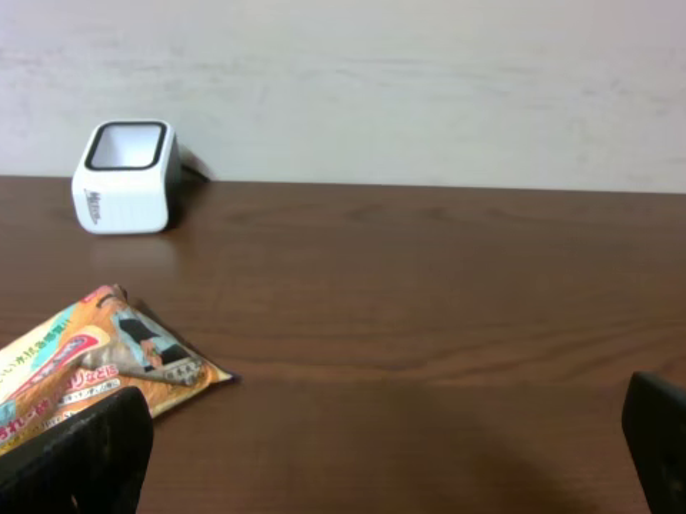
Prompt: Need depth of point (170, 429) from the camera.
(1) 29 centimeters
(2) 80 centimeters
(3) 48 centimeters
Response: (1) 29 centimeters

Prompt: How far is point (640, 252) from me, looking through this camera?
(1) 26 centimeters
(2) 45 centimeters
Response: (2) 45 centimeters

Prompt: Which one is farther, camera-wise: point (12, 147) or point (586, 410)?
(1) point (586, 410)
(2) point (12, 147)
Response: (2) point (12, 147)

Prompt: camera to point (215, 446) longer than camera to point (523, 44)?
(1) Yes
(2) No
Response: (2) No

